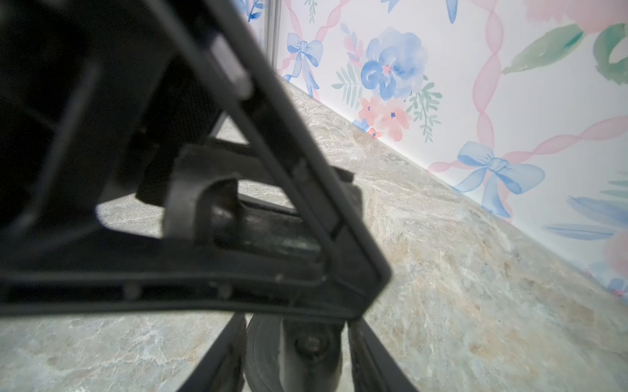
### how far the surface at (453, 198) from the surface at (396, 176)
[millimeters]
130 mm

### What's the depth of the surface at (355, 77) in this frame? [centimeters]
59.4 cm

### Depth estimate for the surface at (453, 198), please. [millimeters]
495 mm

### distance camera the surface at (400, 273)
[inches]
14.1 in

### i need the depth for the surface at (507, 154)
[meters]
0.444 m

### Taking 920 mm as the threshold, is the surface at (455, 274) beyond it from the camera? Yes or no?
no

